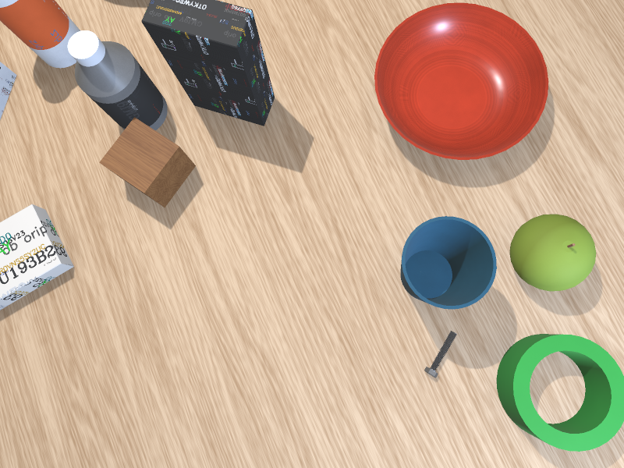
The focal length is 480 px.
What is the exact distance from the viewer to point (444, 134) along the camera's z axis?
555 millimetres

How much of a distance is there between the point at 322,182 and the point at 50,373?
37.2 cm

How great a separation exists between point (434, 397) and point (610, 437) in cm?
16.2

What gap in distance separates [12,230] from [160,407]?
0.845ft

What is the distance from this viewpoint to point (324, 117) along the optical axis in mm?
572

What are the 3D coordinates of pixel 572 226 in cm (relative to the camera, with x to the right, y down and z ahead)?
(25.5, -0.7, 46.5)

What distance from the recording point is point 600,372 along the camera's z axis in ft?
1.515

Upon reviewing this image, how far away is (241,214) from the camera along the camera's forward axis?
0.553m

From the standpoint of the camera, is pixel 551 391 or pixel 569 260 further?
pixel 551 391

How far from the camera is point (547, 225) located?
0.469 m

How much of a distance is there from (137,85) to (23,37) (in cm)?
16.4

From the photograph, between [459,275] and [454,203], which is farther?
[454,203]

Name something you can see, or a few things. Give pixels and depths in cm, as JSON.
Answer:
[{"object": "bowl", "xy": [461, 81], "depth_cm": 56.8}, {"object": "bolt", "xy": [441, 355], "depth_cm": 50.3}, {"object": "bottle", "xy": [116, 81], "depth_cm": 47.6}, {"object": "block", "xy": [148, 161], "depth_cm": 50.5}]

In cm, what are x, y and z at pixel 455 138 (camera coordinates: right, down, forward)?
(16.7, -11.1, 55.2)

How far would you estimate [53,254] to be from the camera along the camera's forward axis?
20.68 inches

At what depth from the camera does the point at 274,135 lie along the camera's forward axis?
57.0 cm

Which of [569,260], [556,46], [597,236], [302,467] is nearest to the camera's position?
[569,260]

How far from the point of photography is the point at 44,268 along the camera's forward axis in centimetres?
52.3
